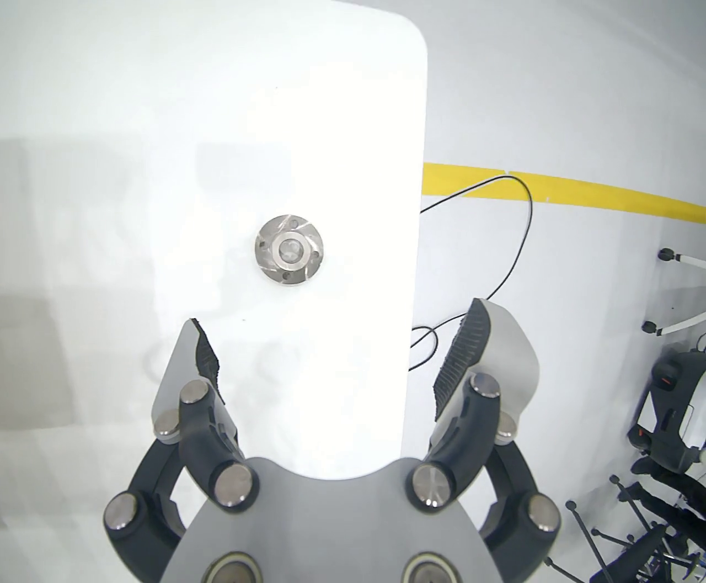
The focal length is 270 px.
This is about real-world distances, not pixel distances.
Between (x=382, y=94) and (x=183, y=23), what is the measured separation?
0.501ft

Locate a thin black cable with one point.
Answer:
[522,244]

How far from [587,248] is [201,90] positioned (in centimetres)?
146.2

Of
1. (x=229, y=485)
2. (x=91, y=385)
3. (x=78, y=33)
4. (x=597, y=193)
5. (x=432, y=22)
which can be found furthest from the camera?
(x=597, y=193)

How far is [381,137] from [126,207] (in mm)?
206

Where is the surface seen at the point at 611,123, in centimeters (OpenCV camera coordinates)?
(115.0, -72.1, 101.6)

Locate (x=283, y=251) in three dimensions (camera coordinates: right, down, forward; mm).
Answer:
(-49, -31, 218)

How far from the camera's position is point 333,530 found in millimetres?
52

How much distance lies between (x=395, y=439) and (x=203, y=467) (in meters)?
0.271

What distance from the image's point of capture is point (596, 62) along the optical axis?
941 millimetres

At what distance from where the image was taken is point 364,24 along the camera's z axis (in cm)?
19.7

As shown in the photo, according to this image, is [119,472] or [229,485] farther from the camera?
[119,472]

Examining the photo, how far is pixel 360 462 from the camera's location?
0.939 ft

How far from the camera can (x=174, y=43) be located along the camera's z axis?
172 mm

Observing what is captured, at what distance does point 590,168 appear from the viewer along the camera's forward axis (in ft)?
3.344

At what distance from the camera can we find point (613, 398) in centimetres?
137.0

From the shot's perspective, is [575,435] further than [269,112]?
Yes

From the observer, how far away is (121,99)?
6.83 inches

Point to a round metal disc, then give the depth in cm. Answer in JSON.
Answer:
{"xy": [290, 249], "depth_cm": 21.9}
